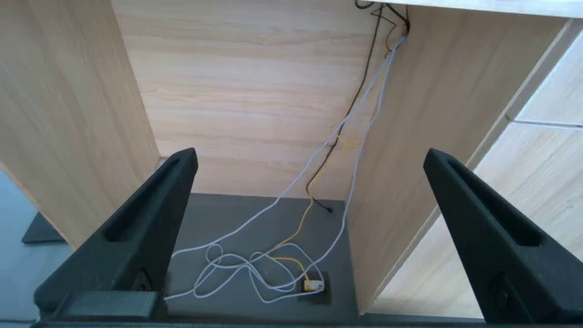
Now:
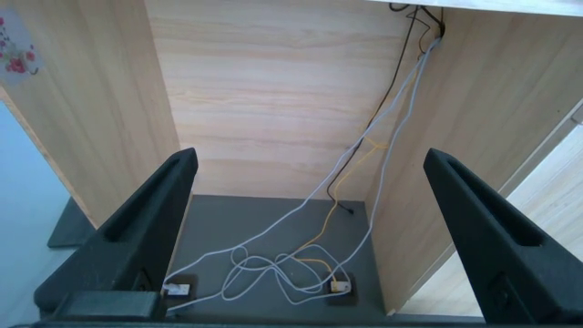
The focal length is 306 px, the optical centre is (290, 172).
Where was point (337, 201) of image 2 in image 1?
[313, 200]
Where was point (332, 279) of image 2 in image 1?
[305, 278]
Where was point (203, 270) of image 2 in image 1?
[176, 267]
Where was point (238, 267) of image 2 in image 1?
[212, 265]
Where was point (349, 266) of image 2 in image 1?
[323, 265]
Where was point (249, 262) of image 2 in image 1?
[223, 260]
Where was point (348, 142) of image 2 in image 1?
[322, 140]
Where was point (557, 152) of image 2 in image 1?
[497, 149]
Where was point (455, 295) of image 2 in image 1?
[422, 294]
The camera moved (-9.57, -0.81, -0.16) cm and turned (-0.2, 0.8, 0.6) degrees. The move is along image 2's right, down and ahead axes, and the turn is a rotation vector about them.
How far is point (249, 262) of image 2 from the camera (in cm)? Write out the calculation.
Match in image 1: (223, 260)
Lens distortion: small
Corrected for the turn = (223, 260) rotated by (0.2, -0.8, -0.6) degrees = (220, 260)
Shift in x = 220 - 249 = -29 px
Pixels from centre = 220 - 290 = -70 px
Depth = (focal length * move right - pixels from centre * move ahead) / shift = (306 * (-9.57) - (-70) * (-0.16)) / (-29) = (-2928.42 - 11.2) / (-29) = -2939.62 / (-29) = 101.4 cm
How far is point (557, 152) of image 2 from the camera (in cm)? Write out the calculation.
Match in image 1: (497, 149)
Lens distortion: small
Corrected for the turn = (497, 149) rotated by (0.2, -0.8, -0.6) degrees = (491, 146)
Shift in x = 491 - 557 = -66 px
Pixels from centre = 491 - 290 = 201 px
Depth = (focal length * move right - pixels from centre * move ahead) / shift = (306 * (-9.57) - 201 * (-0.16)) / (-66) = (-2928.42 - (-32.16)) / (-66) = -2896.26 / (-66) = 43.9 cm
